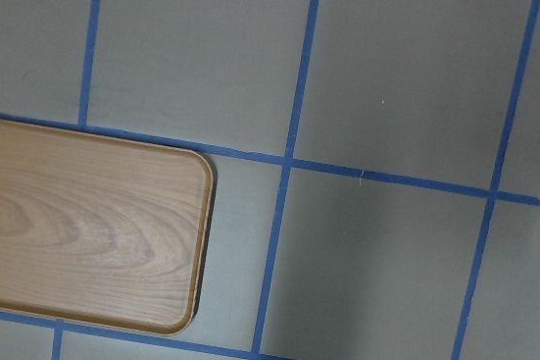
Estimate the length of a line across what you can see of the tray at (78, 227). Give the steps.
Real size ≈ 22.3 cm
Opposite edges: (58, 317), (86, 134)
Size in pixels = sqrt((86 - 58)^2 + (317 - 134)^2) = 185 px
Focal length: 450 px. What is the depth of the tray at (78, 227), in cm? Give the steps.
Depth = focal length * real size / size in pixels = 450 * 22.3 / 185 = 54.2 cm
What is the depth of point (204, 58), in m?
0.52
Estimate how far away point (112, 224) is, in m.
0.54
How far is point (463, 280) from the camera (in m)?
0.54
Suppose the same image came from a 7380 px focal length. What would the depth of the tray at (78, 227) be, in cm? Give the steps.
Depth = focal length * real size / size in pixels = 7380 * 22.3 / 185 = 889.6 cm
